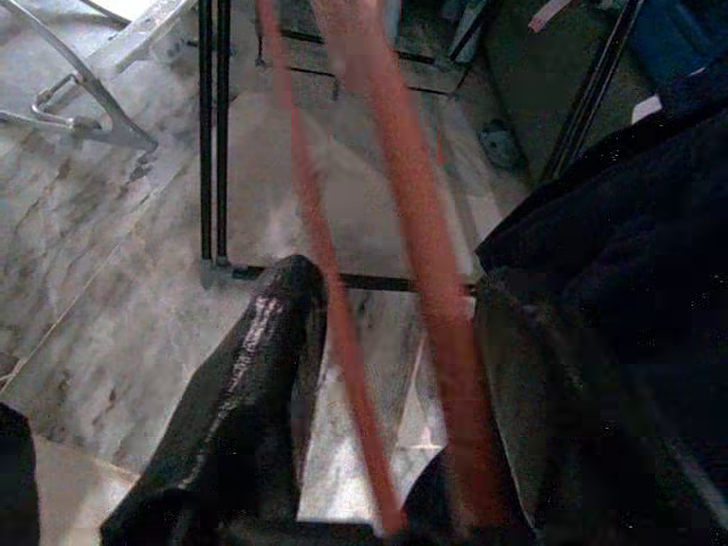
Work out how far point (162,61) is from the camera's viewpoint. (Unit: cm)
About 90.7 cm from the camera.
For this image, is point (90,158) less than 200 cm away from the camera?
yep
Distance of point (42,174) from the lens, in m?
It's roughly 0.886 m from the lens.
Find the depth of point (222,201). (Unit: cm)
73.5 cm, roughly.
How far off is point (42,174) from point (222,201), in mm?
They're about 429 mm apart.
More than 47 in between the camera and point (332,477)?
nope
